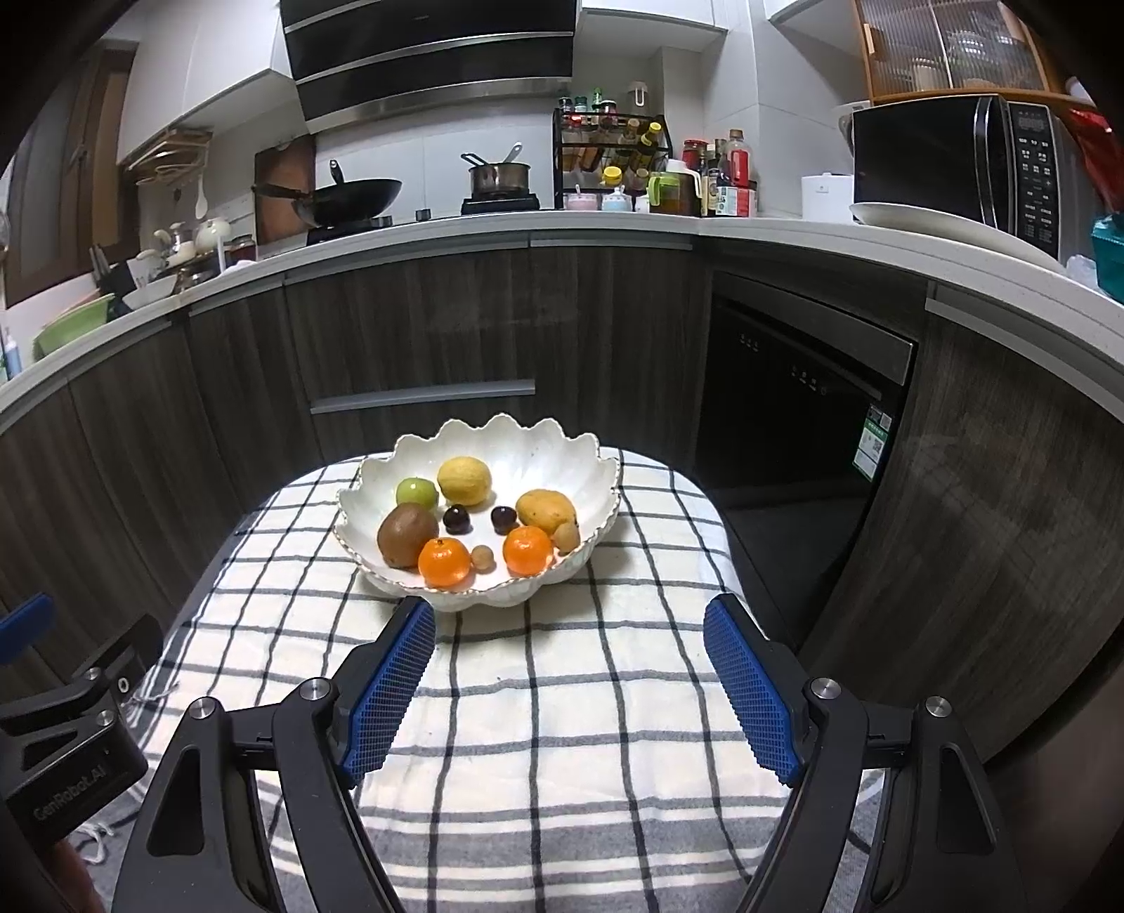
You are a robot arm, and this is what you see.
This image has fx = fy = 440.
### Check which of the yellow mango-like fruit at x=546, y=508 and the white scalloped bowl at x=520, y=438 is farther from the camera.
white scalloped bowl

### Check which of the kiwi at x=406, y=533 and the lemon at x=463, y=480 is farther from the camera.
lemon

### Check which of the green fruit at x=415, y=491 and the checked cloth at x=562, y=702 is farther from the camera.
green fruit

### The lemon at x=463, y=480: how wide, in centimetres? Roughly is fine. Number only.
6

